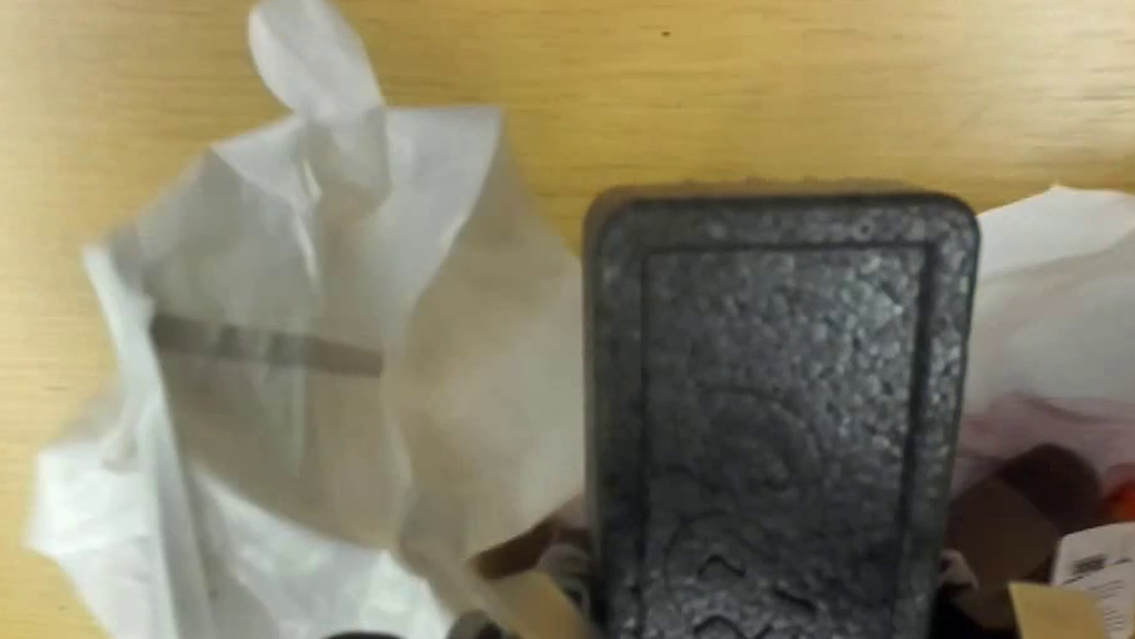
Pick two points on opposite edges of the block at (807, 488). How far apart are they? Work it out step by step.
Real span ≈ 5.0 cm
Endpoints: (588, 488), (948, 488)
Apparent span = 948 - 588 = 360 px
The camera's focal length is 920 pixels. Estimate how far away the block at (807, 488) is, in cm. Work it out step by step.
Depth = focal length * real span / apparent span = 920 * 5.0 / 360 = 12.8 cm
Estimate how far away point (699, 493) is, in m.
0.132
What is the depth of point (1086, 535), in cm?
26.0
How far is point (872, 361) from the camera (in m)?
0.125
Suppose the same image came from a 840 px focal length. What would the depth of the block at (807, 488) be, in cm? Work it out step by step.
Depth = focal length * real span / apparent span = 840 * 5.0 / 360 = 11.7 cm
